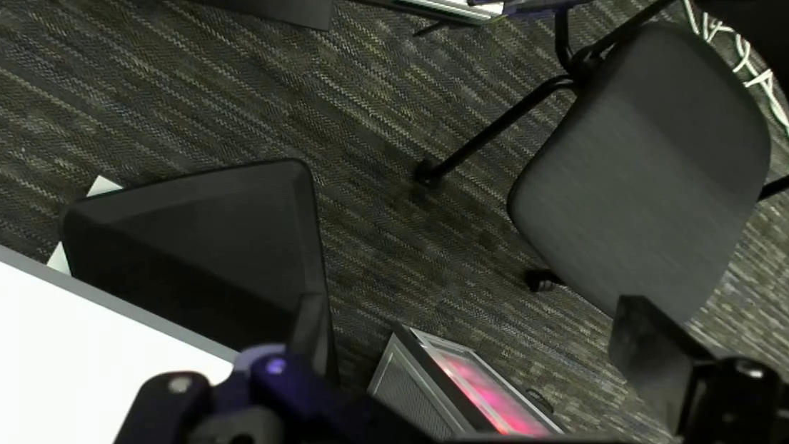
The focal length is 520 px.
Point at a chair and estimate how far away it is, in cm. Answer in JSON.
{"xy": [645, 172], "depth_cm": 86.7}
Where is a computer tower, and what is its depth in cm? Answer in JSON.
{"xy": [417, 385], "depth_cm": 109.4}
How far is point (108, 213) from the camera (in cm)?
102.1
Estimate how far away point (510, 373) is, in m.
1.478
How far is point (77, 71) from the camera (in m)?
1.015
